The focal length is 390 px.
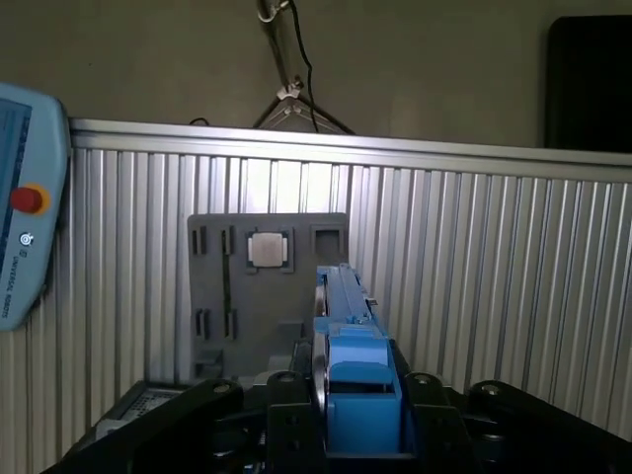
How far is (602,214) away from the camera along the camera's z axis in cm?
51.1

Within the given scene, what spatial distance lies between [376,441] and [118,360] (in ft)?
1.694

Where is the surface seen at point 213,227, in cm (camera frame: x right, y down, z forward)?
(-13.1, -1.8, 49.8)

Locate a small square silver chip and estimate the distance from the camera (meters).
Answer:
(270,249), 0.491 meters

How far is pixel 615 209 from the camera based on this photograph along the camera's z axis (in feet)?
1.677

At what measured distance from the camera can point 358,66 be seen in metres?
1.264

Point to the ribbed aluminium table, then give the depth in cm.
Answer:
[493,276], 51.8 cm

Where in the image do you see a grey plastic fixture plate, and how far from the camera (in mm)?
(268, 305), 513 mm

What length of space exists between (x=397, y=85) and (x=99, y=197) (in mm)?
1045

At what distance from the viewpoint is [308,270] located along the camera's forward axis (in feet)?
1.661

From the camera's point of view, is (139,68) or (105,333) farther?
(139,68)

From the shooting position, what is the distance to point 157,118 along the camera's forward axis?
4.254 feet

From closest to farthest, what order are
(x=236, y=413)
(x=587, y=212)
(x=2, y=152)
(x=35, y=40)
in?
(x=236, y=413) < (x=2, y=152) < (x=587, y=212) < (x=35, y=40)

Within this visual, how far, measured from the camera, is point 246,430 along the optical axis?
0.106m

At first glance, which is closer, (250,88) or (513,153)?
(513,153)

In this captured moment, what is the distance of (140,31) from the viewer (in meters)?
1.270

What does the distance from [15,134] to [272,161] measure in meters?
0.304

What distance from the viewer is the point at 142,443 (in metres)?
0.083

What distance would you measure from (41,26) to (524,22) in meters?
1.590

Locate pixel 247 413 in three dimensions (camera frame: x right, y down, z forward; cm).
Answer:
(-1.9, 4.7, 10.7)
